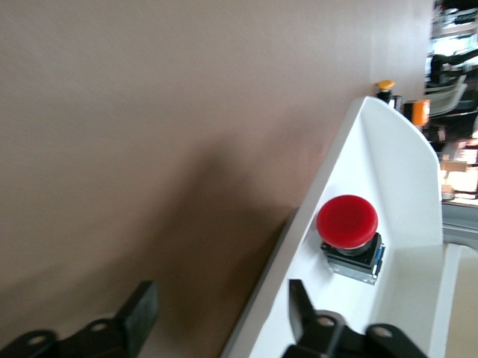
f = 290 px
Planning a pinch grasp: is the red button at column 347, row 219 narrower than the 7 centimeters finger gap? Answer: Yep
